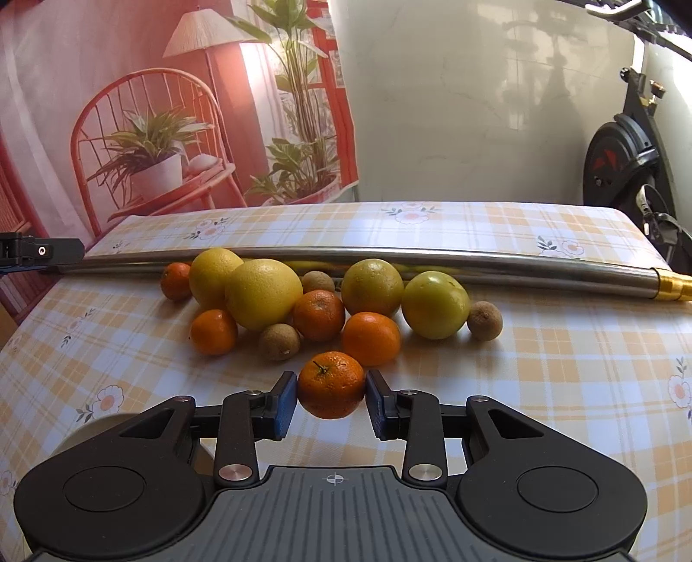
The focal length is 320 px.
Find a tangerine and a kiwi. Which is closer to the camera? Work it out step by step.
Tangerine: pixel (371, 338), depth ~ 19.8 cm
Kiwi: pixel (280, 342), depth ~ 22.0 cm
Comparison: 19.8 < 22.0
Closer: tangerine
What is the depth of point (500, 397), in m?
0.178
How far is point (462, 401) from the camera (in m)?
0.183
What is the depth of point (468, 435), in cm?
8.1
